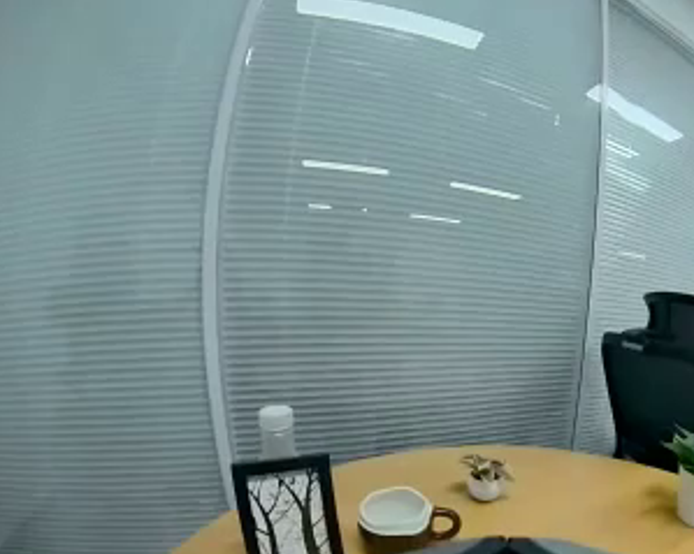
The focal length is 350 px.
Q1. Is the separation between the spot at (516, 504) and the camera under 62 centimetres? (yes/no)
A1. yes

Q2. Of the spot at (583, 525) and the spot at (590, 70), which one is farther from the camera?
A2. spot at (590, 70)

Q3. Determine whether the spot at (602, 497) or the spot at (393, 168) is closer to the camera.
A3. spot at (602, 497)

Q4. Would you say the spot at (340, 221) sits under 50 centimetres away from the camera? (yes/no)
A4. no

Q5. Depth of the spot at (381, 188) from the viewer? In cm, please. No need to be exact. Number only.
A5. 91

Q6. how far apart the spot at (602, 497) and the spot at (381, 188)
In cm, please. No need to be exact. Number only.
A6. 84

